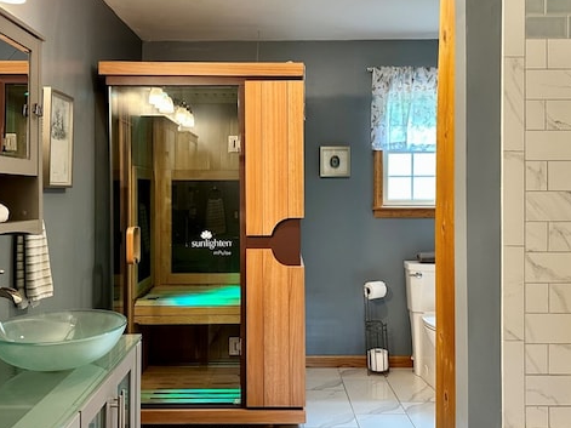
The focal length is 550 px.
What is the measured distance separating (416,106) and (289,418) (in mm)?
2343

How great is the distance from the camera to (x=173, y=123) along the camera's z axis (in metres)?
3.04

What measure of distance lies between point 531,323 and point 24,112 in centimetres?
164

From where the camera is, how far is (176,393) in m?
3.11

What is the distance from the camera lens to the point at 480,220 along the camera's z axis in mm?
1437

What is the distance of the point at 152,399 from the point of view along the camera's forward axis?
3086 mm

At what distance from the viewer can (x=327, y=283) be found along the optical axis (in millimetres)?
4158

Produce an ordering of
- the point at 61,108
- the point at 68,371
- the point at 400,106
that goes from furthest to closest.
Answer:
1. the point at 400,106
2. the point at 61,108
3. the point at 68,371

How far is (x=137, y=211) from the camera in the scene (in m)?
3.06

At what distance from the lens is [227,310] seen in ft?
10.1

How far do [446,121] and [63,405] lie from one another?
1290 millimetres

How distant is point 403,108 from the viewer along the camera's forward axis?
13.2 feet

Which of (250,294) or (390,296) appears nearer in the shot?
(250,294)

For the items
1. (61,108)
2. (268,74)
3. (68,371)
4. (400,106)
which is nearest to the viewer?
(68,371)

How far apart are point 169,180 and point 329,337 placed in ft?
6.07

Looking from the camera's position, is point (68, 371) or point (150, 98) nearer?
point (68, 371)

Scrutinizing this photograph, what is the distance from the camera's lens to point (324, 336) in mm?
4169

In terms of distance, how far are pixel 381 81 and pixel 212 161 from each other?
5.34ft

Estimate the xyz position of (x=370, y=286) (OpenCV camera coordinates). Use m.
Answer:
(0.61, 0.52, 4.01)

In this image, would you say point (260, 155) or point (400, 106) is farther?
point (400, 106)

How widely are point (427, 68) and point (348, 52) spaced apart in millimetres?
585

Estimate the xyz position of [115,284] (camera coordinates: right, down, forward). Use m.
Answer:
(-0.95, 0.39, 3.10)

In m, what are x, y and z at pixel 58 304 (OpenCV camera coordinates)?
(-1.03, 0.41, 2.51)
